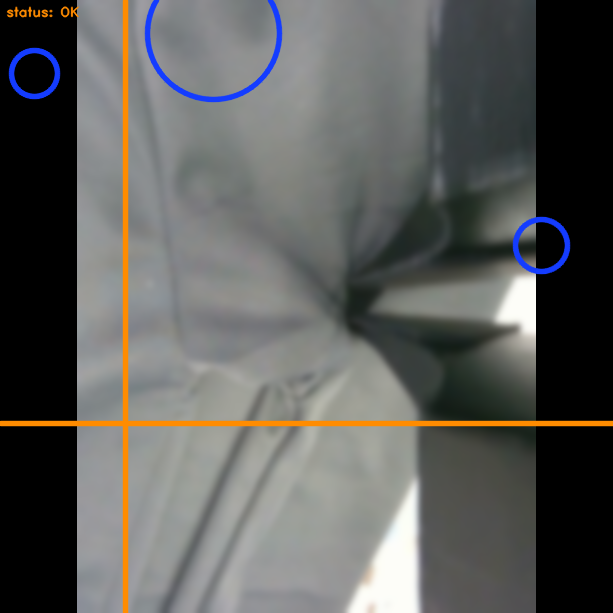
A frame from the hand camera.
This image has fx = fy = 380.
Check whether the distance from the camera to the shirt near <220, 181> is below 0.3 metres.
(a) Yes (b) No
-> (a)
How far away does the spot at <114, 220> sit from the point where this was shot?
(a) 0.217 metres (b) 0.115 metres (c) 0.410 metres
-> (b)
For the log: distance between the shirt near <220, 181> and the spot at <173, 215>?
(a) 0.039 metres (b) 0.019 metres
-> (b)
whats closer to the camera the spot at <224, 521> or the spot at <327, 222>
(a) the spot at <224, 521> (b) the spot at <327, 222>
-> (b)
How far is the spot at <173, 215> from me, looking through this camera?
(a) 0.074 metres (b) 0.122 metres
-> (b)
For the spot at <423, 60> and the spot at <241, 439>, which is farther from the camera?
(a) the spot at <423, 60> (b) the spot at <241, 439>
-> (b)
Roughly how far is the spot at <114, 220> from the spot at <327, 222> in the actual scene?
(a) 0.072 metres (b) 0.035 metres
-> (a)
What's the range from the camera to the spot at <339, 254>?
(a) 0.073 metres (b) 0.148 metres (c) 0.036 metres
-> (b)
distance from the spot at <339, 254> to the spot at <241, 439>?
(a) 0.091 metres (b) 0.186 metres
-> (a)
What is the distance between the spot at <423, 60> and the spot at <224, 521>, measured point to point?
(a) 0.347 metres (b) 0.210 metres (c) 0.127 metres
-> (b)
